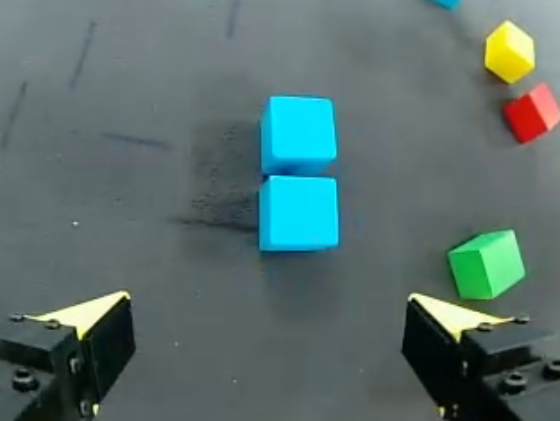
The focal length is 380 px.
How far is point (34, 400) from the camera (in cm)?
4.9
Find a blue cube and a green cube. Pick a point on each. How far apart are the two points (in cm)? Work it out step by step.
Blue cube: at (296, 206), depth ≈ 16.1 cm
Green cube: at (487, 262), depth ≈ 16.9 cm
Difference in the image plane ≈ 10.8 cm
Depth difference = 16.9 - 16.1 = 0.8 cm
Total distance = sqrt(difference in the image plane^2 + depth difference^2) = sqrt(10.8^2 + 0.8^2) = 10.8 cm
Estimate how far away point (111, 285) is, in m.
0.163
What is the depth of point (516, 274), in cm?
17.0
